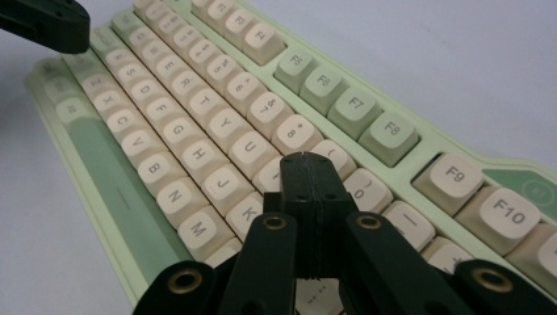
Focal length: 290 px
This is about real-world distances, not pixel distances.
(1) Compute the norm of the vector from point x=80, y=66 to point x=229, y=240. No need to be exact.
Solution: approximately 149 mm
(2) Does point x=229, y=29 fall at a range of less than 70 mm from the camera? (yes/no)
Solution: no
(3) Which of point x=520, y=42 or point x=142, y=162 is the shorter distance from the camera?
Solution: point x=142, y=162
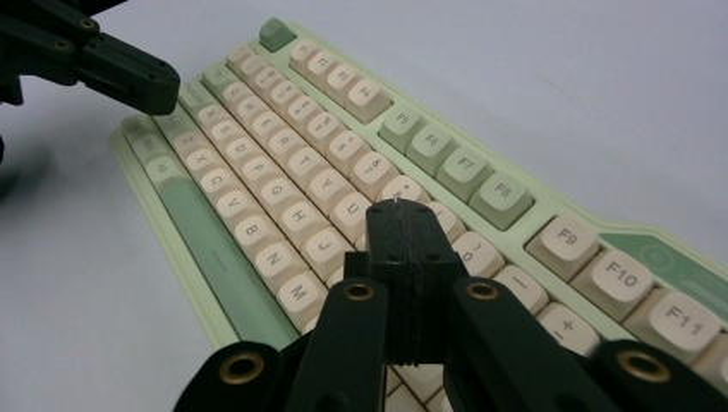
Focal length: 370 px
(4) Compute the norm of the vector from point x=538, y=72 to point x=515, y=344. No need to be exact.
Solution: approximately 224 mm
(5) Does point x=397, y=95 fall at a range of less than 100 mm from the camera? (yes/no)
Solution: no
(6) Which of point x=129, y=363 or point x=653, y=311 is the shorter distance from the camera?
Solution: point x=653, y=311
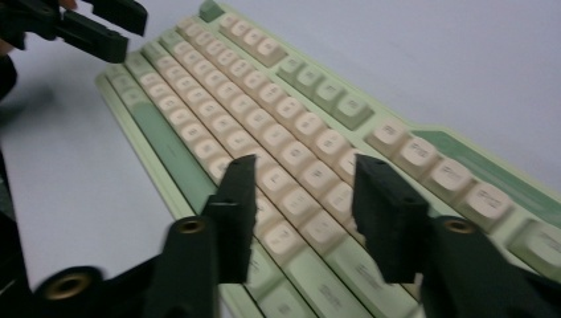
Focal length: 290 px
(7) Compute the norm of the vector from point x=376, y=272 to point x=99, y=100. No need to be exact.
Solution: approximately 280 mm
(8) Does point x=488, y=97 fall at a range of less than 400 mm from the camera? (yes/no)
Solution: yes
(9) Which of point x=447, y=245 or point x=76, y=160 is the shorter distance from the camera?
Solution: point x=447, y=245
